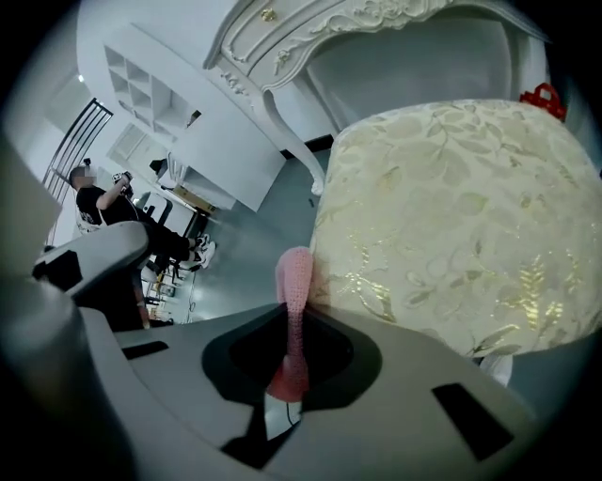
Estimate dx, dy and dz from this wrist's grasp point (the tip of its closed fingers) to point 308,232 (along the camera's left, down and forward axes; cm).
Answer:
(-5.7, -6.2, 60.2)

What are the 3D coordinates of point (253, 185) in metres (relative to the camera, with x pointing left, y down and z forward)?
(0.355, -0.380, 1.045)

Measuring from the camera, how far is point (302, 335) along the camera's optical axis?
94 millimetres

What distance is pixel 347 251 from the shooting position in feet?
0.289

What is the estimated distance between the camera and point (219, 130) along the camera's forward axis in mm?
767

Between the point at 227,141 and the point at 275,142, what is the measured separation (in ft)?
1.314

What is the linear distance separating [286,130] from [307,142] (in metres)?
0.571

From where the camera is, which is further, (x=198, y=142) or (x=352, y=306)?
(x=198, y=142)

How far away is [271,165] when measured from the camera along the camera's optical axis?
3.656 feet

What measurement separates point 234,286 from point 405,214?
3.554ft

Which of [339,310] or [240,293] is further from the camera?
[240,293]

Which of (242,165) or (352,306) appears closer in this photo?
(352,306)

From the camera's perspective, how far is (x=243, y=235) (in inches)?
43.57

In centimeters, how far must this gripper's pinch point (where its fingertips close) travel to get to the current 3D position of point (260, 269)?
77.4

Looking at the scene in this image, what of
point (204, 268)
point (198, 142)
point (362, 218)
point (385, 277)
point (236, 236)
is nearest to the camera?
point (385, 277)

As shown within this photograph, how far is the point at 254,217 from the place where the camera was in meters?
1.105

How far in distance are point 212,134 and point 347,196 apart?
109.0 cm

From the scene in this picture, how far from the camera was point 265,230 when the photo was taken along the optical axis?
94.1 centimetres

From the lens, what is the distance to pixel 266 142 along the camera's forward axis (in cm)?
103.9

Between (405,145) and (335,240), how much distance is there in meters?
0.102

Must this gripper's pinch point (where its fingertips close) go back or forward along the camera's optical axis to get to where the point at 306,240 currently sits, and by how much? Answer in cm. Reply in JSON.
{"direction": "forward", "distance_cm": 59.6}

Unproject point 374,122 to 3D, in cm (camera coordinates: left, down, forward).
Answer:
(-8.6, -12.7, 12.5)

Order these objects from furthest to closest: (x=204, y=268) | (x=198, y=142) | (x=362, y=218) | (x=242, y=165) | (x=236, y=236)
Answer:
(x=204, y=268) > (x=236, y=236) > (x=242, y=165) > (x=198, y=142) > (x=362, y=218)

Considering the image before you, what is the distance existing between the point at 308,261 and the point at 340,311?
0.044 metres

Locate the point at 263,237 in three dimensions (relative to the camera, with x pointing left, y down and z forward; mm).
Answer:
(233, 20, 922)

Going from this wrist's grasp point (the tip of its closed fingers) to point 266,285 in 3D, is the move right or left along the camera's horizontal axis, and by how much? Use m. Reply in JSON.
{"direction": "left", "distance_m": 0.173}

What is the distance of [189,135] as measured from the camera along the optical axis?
64.9 cm
